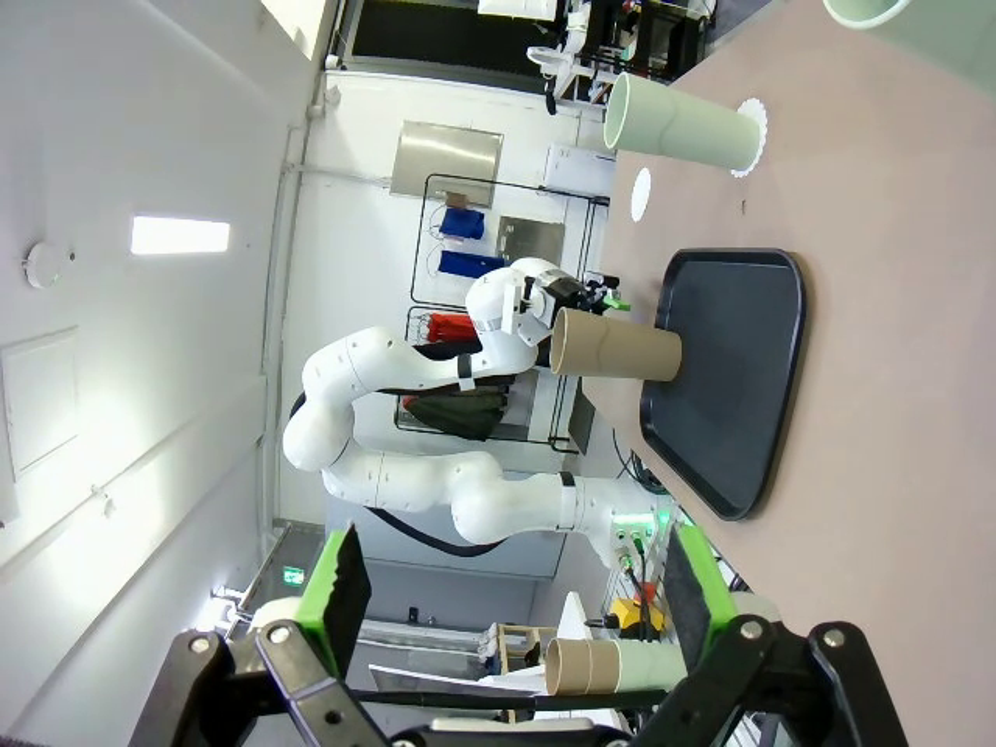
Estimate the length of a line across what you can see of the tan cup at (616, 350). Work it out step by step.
Actual span ≈ 8.0 cm
Edge pixels: (614, 377), (619, 313)
Span in the image = √((619 - 614)² + (377 - 313)²) = 64 px
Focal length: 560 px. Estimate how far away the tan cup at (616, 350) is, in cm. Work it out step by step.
Distance from the camera = focal length × actual span / span in the image = 560 × 8.0 / 64 = 70.0 cm
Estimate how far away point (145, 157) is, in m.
2.23
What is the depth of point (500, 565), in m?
4.46
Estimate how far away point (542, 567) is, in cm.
447.3
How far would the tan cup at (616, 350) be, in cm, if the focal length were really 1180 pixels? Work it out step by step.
Distance from the camera = focal length × actual span / span in the image = 1180 × 8.0 / 64 = 147.5 cm
